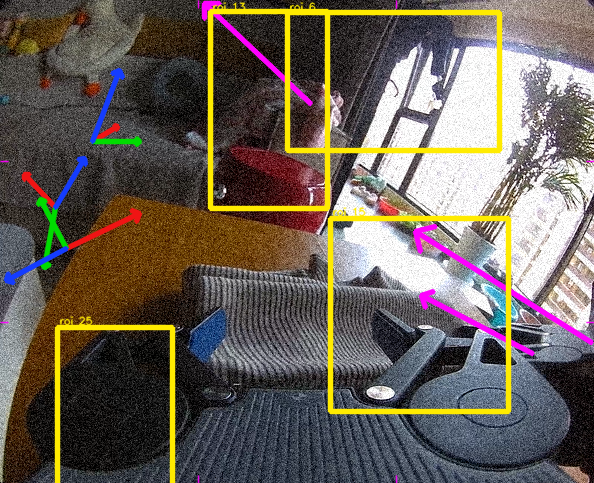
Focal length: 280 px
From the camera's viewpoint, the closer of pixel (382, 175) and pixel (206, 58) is pixel (206, 58).
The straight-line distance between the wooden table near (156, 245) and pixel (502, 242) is 2442 millimetres.
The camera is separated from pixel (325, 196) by 562 millimetres.
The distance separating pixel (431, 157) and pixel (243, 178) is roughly 2882 millimetres.
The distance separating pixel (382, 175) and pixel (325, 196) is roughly 3257 millimetres.
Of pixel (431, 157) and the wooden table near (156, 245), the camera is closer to the wooden table near (156, 245).
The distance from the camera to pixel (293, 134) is 755 millimetres.
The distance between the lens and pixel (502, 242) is 1855 millimetres.
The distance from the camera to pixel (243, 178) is 479 millimetres.
